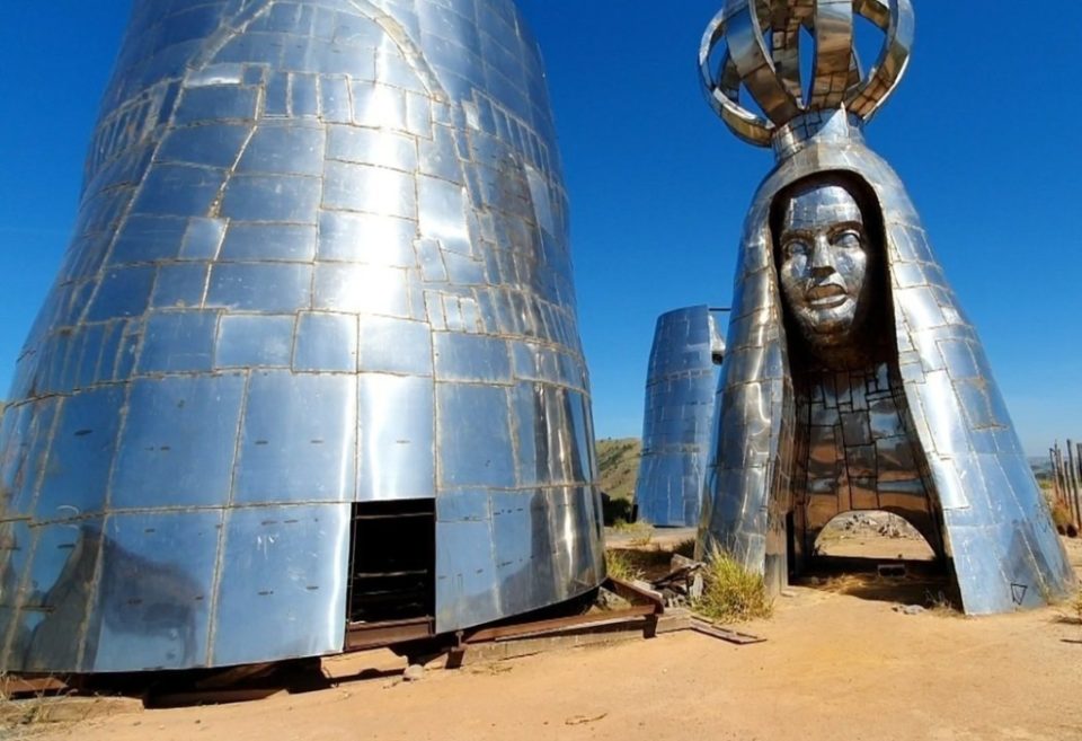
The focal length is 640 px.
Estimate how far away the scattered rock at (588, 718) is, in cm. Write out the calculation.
Edges: (564, 722), (606, 717)
True span: about 33.7 cm
Span in pixels = sqrt((606 - 564)^2 + (722 - 717)^2) = 42 px
Distance from the camera = focal length * true span / span in pixels = 640 * 33.7 / 42 = 513.5 cm
